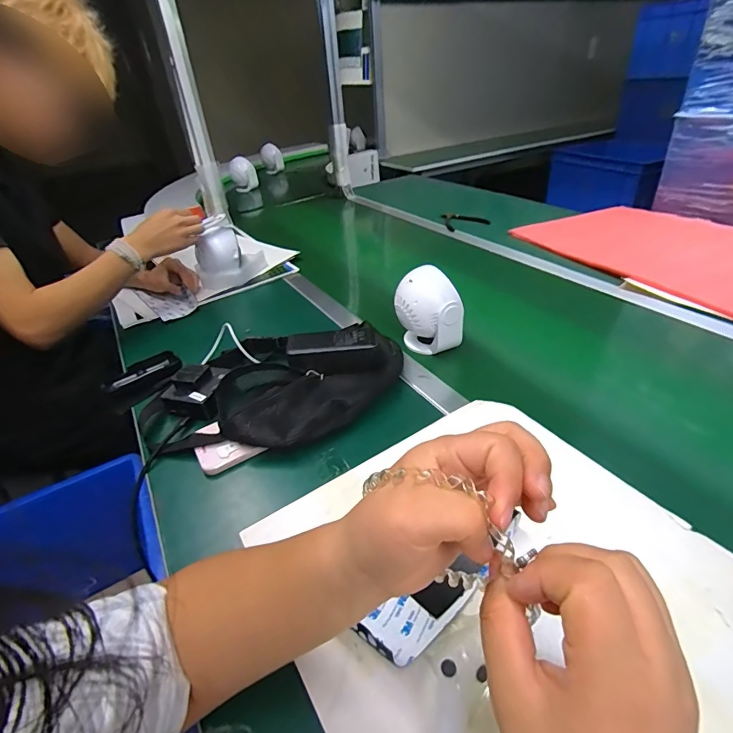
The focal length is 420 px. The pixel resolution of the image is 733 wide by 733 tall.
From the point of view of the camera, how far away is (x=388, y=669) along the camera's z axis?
1.026 ft

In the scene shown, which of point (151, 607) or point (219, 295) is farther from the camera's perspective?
point (219, 295)

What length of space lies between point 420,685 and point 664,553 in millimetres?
238

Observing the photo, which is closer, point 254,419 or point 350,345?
point 254,419

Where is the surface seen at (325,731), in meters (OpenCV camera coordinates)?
(-0.028, 0.250, 0.287)

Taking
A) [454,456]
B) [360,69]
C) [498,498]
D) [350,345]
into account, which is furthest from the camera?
[360,69]

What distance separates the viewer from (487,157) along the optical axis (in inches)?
83.11

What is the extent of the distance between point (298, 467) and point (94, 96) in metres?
0.74

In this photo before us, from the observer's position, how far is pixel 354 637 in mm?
331

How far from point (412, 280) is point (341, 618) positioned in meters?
0.47

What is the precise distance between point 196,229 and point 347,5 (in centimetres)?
162.4

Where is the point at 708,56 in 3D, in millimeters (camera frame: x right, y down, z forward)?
(729, -660, 891)

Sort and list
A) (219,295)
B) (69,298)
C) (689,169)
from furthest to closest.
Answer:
1. (689,169)
2. (219,295)
3. (69,298)

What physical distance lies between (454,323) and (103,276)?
59.6 cm

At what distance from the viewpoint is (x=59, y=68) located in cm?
66.1

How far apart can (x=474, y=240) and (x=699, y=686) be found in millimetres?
947

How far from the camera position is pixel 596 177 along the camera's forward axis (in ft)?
6.35

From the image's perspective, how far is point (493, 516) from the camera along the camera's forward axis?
0.580 feet

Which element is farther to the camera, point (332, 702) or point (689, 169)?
point (689, 169)

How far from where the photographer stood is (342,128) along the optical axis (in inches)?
53.64

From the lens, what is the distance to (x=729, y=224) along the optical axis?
37.55 inches

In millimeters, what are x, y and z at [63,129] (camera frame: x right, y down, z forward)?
(-584, -457, 805)

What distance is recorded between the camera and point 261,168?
207.1cm
